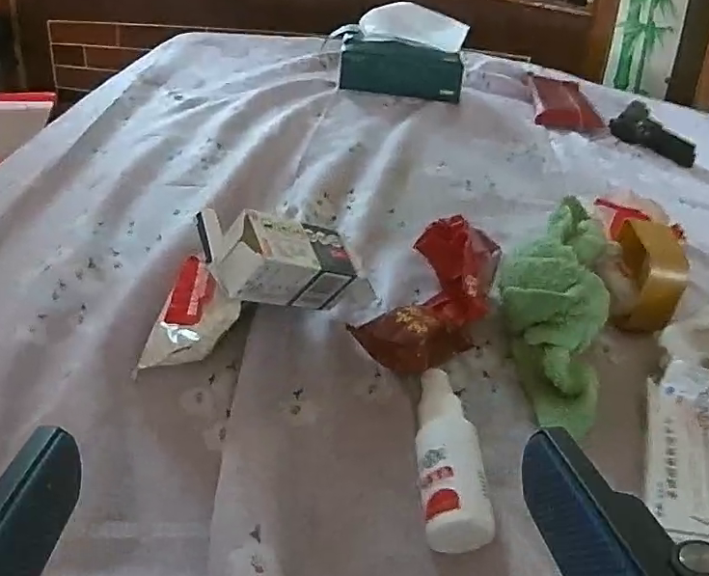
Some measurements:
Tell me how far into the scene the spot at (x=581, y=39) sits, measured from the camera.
Estimated at 0.962 meters.
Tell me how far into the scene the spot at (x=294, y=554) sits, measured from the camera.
Estimated at 0.241 meters.
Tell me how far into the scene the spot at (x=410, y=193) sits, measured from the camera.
Estimated at 0.499 meters.
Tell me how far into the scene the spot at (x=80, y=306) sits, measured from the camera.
Estimated at 0.344 meters.
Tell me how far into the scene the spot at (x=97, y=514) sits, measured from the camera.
Estimated at 0.239 meters.
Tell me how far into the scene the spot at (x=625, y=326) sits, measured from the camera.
Estimated at 0.374 meters.
